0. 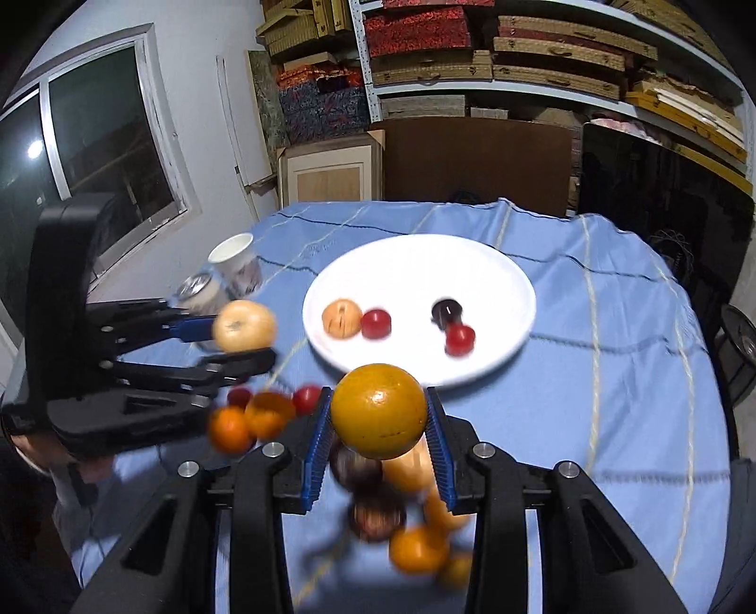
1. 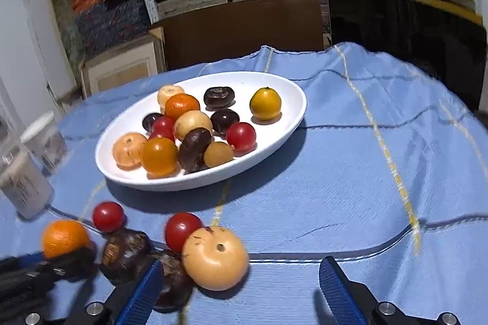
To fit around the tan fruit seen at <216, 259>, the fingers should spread 4 centimeters.
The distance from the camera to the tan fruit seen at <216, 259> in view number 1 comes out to 14 centimeters.
